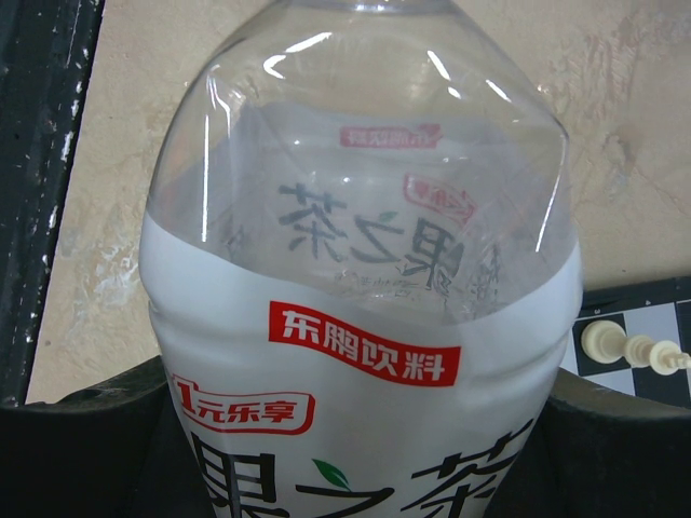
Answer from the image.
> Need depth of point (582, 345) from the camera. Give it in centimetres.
25.8 cm
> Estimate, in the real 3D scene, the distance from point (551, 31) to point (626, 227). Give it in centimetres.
14.1 cm
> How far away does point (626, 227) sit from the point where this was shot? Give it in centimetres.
28.5 cm
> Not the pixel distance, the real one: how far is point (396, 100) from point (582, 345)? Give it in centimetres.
19.4 cm
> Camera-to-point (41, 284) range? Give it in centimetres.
24.9 cm
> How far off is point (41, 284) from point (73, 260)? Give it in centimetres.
2.2 cm
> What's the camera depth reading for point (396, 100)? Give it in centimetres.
27.7 cm
